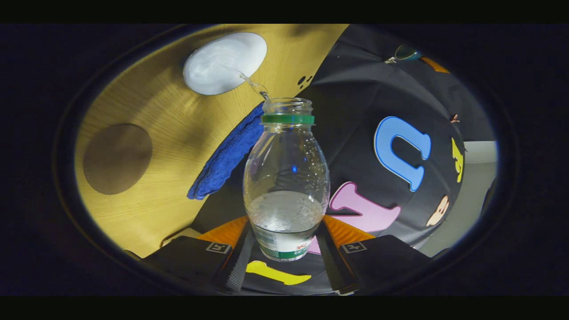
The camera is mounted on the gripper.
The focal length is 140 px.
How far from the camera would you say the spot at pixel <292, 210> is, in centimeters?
9.2
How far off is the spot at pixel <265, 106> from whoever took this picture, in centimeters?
8.8
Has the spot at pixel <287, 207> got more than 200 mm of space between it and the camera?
nope
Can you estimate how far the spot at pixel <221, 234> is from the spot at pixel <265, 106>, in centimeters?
12.2
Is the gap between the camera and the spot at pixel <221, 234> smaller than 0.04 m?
nope
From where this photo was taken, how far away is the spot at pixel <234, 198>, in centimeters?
41.8
